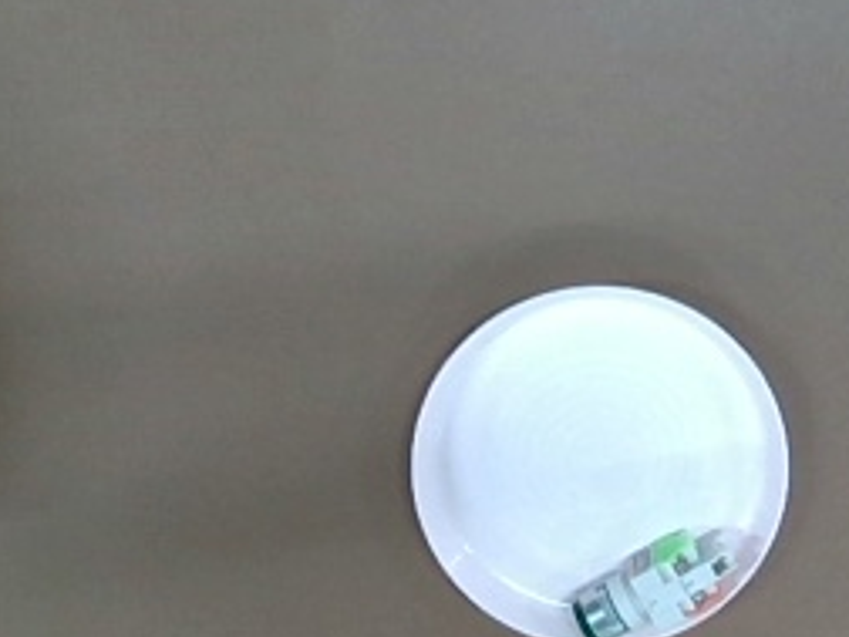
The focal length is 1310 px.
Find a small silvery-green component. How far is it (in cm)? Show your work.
Position in the image: (678, 574)
Edge pixels: (580, 627), (740, 548)
Apparent size = √((740 − 580)² + (627 − 548)²) = 178 px
Actual size ≈ 8.8 cm
Depth = focal length × actual size ÷ apparent size = 1310 × 8.8 ÷ 178 = 64.8 cm
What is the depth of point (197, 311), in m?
0.64
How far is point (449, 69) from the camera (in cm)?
62.3
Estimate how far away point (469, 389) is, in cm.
64.5
